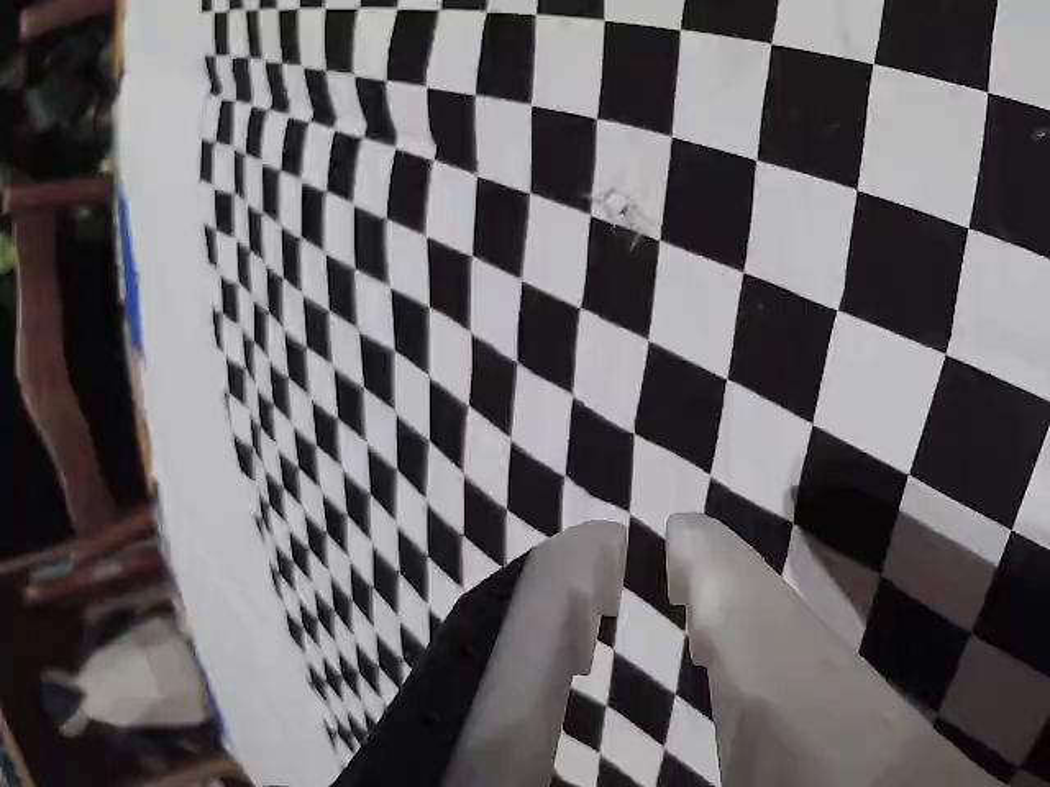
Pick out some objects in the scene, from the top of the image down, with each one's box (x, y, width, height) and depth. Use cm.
- black and white checkered sheet: [202, 0, 848, 785], 20.7 cm
- wooden chair: [0, 177, 243, 610], 110.8 cm

